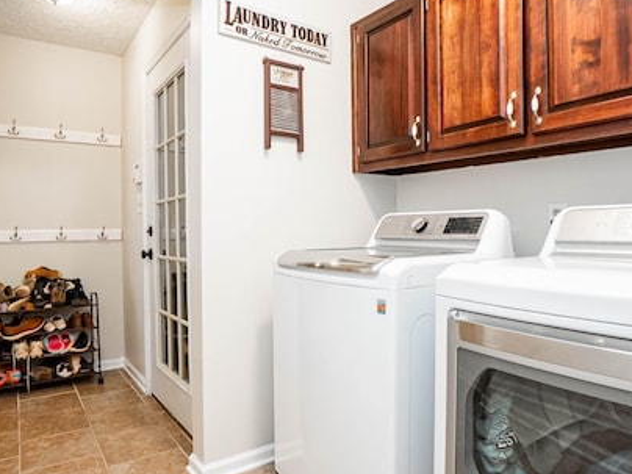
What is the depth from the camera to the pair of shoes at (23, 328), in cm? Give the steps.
Edges: (2, 334), (44, 319)
Real size across the view ≈ 29.8 cm
Apparent size = sqrt((44 - 2)^2 + (334 - 319)^2) = 45 px
Focal length ≈ 440 px
Distance from the camera = focal length * real size / apparent size = 440 * 29.8 / 45 = 291.4 cm
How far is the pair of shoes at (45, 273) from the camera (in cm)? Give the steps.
Edges: (23, 275), (62, 275)
Real size across the view ≈ 27.8 cm
Apparent size = 62 - 23 = 39 px
Distance from the camera = focal length * real size / apparent size = 440 * 27.8 / 39 = 313.6 cm
